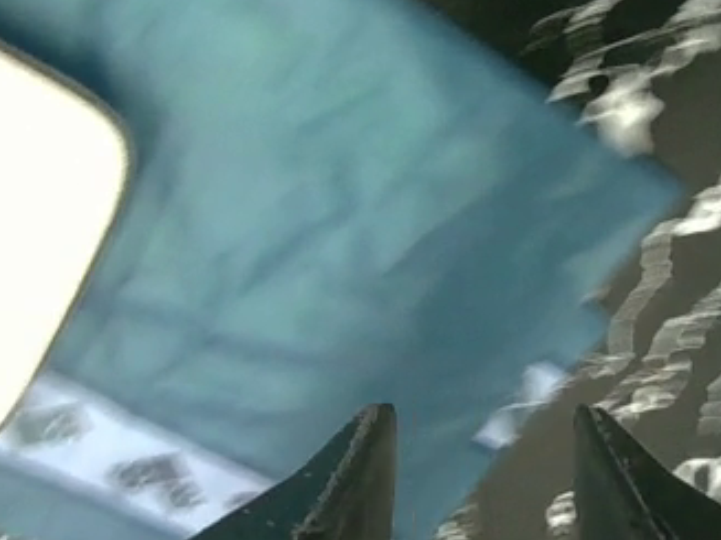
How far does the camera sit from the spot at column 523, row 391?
about 14.2 inches
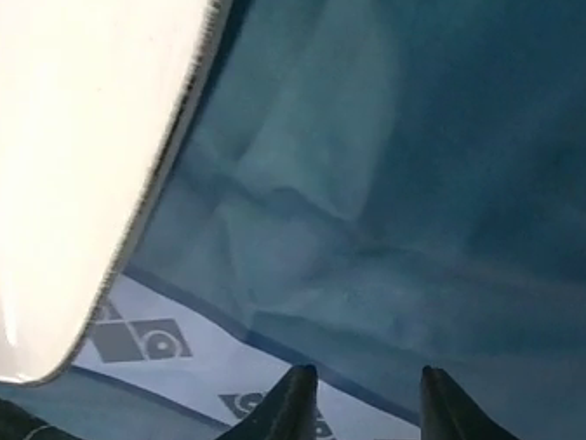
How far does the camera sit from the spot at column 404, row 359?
about 7.4 inches
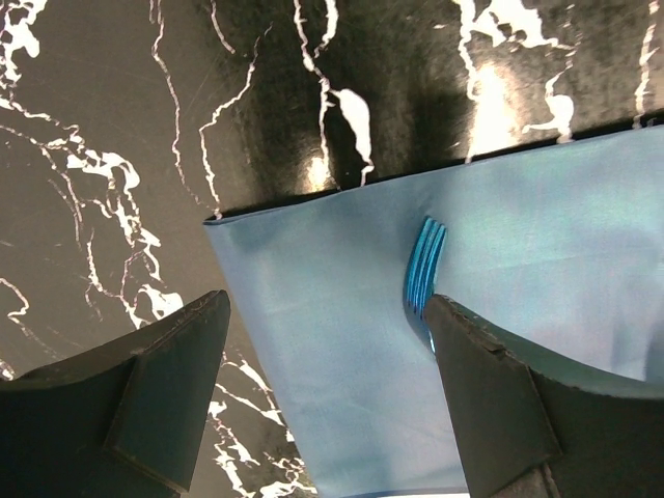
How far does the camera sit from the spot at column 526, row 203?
about 6.0 inches
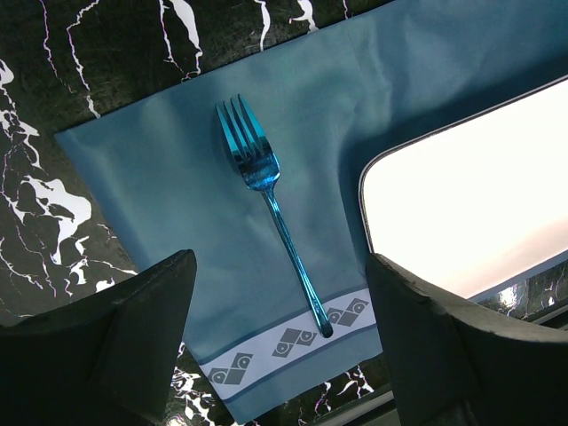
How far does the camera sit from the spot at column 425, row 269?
about 10.6 inches
